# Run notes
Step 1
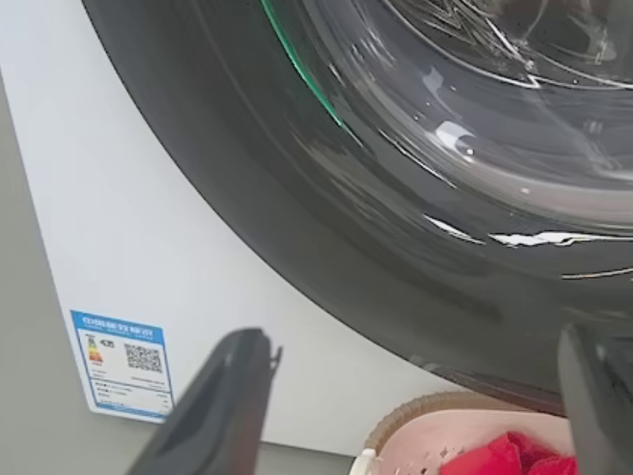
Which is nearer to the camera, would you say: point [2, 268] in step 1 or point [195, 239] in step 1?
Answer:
point [195, 239] in step 1
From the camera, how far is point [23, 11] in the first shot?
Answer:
approximately 15.1in
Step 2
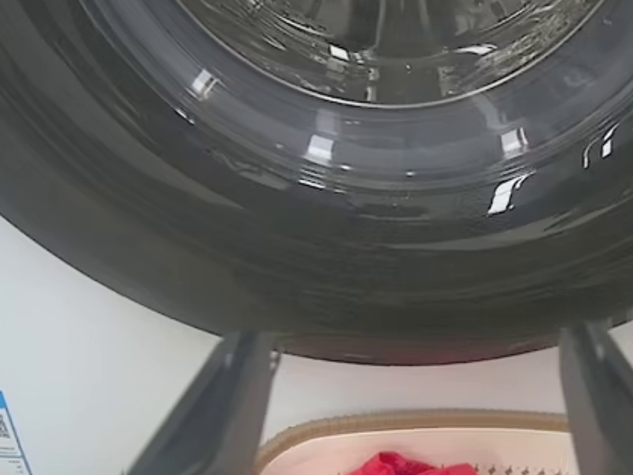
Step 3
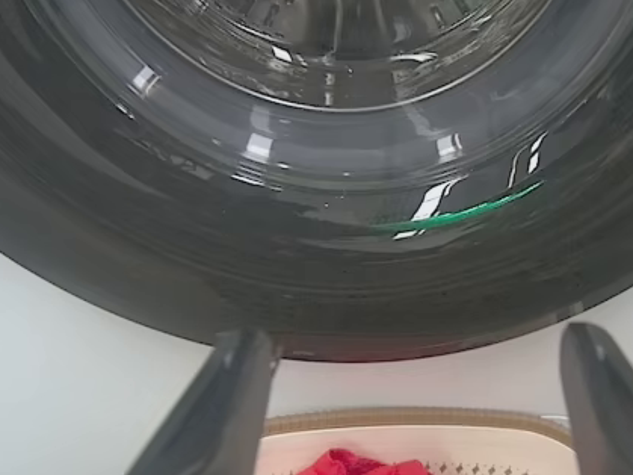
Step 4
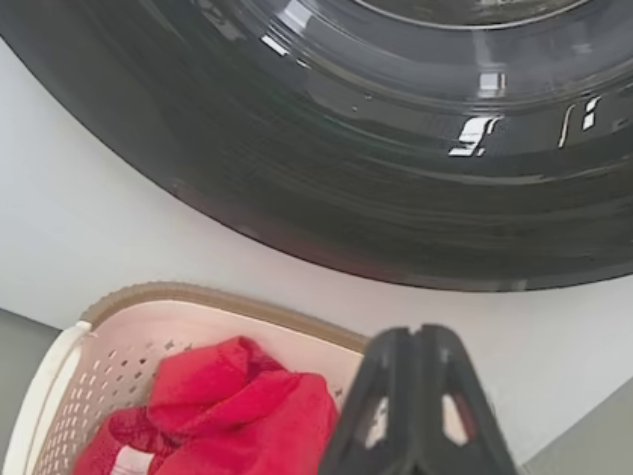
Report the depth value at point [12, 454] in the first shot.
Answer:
approximately 23.2in
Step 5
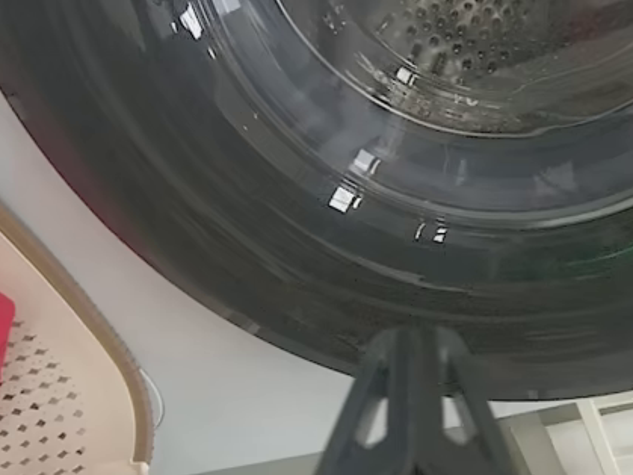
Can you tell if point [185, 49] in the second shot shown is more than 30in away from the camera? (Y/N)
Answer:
N
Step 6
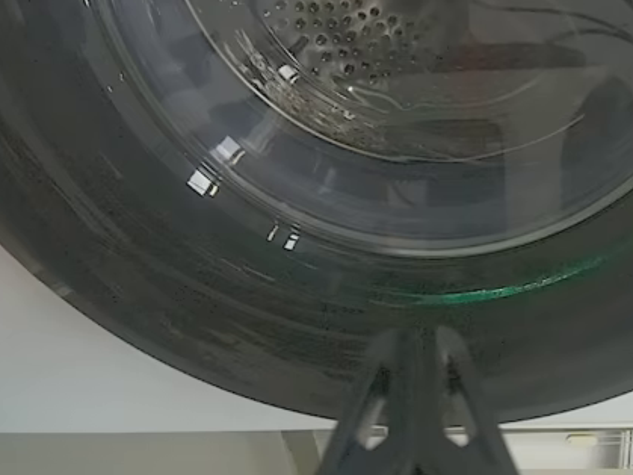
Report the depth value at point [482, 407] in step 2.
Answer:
approximately 20.2in
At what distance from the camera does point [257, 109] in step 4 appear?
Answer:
approximately 16.9in
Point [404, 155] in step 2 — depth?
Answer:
approximately 15.3in
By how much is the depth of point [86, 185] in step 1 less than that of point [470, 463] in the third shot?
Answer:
3.6in
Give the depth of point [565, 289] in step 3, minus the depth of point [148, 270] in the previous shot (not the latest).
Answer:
-3.2in
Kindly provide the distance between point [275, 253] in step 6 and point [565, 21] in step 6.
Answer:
approximately 8.2in
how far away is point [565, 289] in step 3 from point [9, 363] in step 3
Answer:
approximately 13.2in
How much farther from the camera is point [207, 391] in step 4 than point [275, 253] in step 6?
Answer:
3.2in
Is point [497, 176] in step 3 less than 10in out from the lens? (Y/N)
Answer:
N
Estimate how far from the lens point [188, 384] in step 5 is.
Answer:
approximately 21.0in
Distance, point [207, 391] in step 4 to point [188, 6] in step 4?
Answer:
approximately 9.8in
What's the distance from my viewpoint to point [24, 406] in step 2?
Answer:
approximately 19.0in
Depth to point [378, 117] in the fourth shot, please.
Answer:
approximately 16.8in
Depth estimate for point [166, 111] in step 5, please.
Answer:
approximately 17.4in
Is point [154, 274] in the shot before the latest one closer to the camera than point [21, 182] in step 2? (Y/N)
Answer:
N
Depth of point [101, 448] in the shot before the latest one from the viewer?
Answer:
approximately 21.5in
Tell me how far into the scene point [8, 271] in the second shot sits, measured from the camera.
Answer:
approximately 16.6in
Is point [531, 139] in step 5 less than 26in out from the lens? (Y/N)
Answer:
Y
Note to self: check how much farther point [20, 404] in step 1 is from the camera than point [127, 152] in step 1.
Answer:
approximately 8.0in
